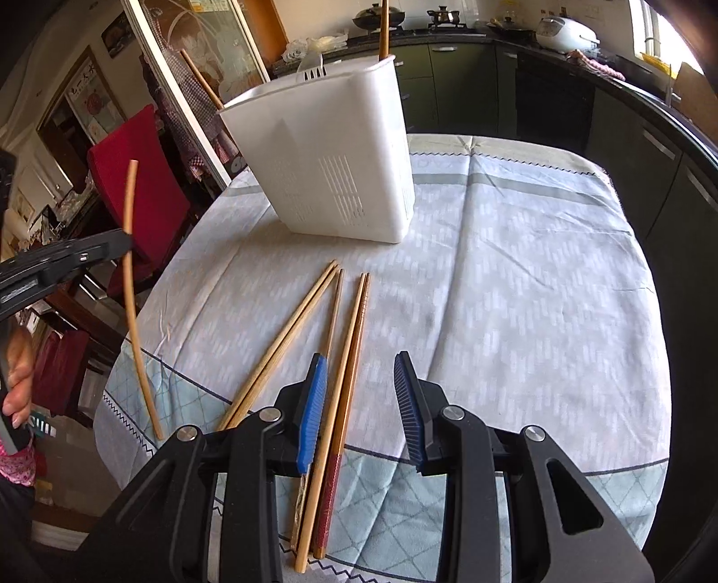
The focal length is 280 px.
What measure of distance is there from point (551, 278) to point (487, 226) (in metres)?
0.079

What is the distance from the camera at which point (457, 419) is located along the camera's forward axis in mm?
73

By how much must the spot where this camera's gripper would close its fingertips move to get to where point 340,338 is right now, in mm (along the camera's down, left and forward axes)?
(-4, 13, 81)

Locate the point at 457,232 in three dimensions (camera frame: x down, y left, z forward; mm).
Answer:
(-59, -94, 241)

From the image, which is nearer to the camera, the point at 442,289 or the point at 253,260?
the point at 442,289

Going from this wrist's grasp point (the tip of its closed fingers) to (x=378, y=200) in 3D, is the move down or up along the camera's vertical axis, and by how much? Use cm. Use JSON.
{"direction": "up", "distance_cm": 11.2}

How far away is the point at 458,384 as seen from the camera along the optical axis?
169 millimetres

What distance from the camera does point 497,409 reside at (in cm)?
15.2

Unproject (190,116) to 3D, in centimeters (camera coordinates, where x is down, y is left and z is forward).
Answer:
(-57.4, 53.0, 62.3)

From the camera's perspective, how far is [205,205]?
1.955 meters

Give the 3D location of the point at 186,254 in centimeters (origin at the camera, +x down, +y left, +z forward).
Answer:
(-6.1, 24.6, 34.3)

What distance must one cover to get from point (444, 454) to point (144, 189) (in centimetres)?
120.4

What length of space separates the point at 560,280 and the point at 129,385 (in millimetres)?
467

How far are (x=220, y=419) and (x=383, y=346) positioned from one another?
149 millimetres

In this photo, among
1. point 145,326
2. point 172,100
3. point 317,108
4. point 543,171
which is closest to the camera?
point 317,108

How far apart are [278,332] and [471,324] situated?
0.513 feet

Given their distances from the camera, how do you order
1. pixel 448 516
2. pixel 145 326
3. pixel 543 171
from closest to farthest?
pixel 448 516, pixel 543 171, pixel 145 326

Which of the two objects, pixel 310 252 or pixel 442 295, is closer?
pixel 442 295

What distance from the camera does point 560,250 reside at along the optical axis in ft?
0.662

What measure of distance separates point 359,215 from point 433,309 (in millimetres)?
101

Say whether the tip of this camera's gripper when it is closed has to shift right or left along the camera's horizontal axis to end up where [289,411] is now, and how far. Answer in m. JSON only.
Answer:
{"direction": "left", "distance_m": 0.023}

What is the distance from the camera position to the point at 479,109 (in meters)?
1.294

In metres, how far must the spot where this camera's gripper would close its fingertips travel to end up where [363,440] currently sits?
0.068

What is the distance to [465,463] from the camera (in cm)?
5.6

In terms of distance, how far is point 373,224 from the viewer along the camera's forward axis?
0.780 ft

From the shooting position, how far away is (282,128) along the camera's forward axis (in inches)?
6.79

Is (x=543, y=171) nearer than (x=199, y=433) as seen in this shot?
No
